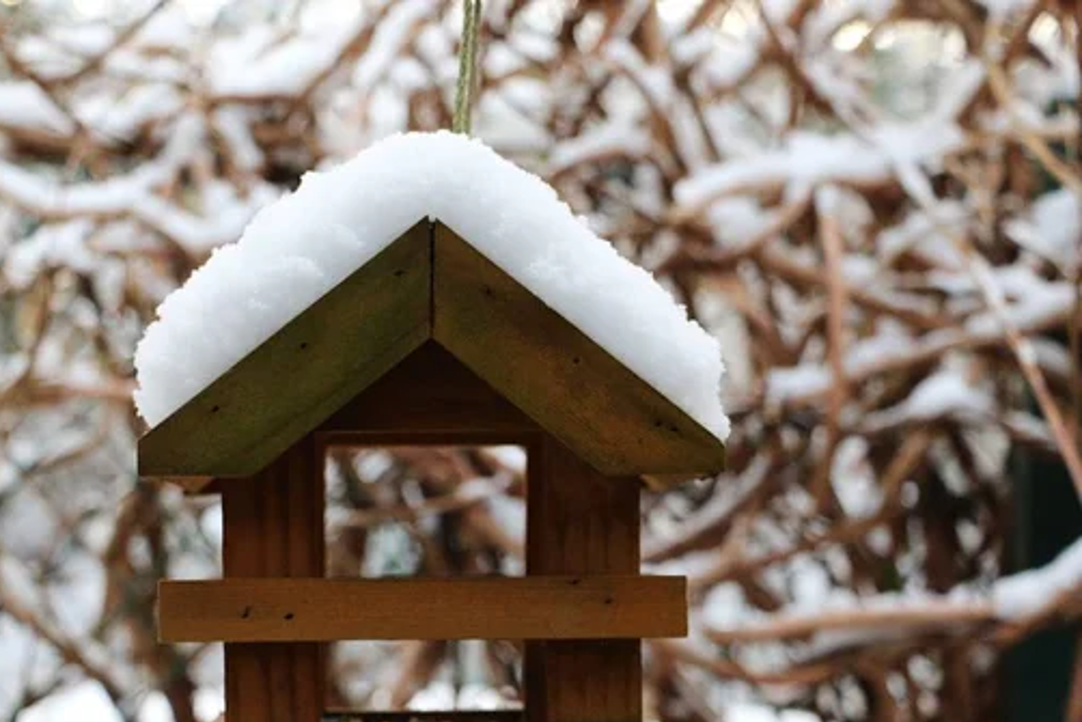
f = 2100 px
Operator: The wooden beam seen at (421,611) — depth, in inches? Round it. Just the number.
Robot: 31
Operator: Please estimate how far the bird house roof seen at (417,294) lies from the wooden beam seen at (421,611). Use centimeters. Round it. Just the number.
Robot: 12
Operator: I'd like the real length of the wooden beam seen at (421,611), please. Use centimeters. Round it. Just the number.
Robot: 19
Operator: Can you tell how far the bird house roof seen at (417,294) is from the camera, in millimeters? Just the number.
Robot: 743
